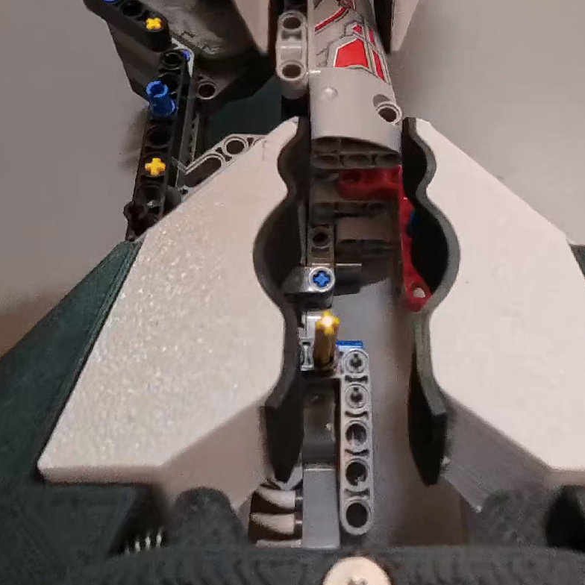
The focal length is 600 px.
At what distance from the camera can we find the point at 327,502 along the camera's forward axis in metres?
0.146

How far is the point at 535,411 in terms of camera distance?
0.070 metres

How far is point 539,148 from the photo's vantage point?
182mm

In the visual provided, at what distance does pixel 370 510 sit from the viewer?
0.461 feet

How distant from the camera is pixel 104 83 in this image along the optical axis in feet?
0.754

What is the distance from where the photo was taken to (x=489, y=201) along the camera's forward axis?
0.099 metres

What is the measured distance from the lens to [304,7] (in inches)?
6.11
